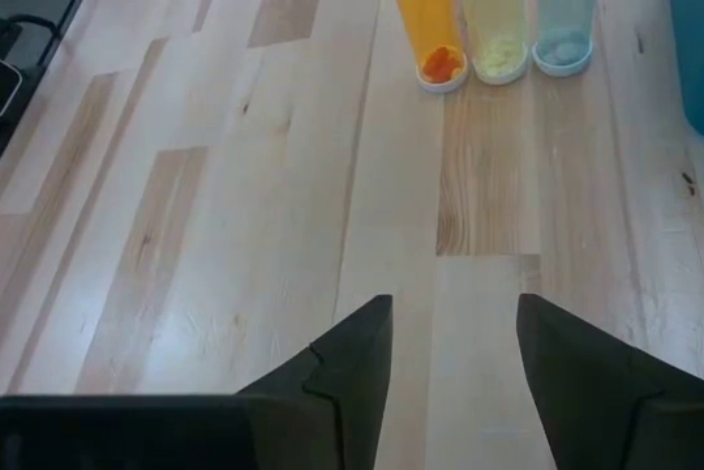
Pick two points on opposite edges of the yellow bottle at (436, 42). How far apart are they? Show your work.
Physical span ≈ 2.3 cm
Opposite edges: (412, 48), (459, 37)
Span in the image = sqrt((459 - 412)^2 + (48 - 37)^2) = 48 px
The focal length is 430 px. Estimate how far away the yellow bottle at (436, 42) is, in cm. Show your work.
Distance = focal length * physical span / span in the image = 430 * 2.3 / 48 = 20.6 cm
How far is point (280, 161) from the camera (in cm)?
22.9
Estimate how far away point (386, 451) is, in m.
0.159
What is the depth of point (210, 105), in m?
0.261
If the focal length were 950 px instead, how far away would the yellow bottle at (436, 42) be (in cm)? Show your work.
Distance = focal length * physical span / span in the image = 950 * 2.3 / 48 = 45.5 cm
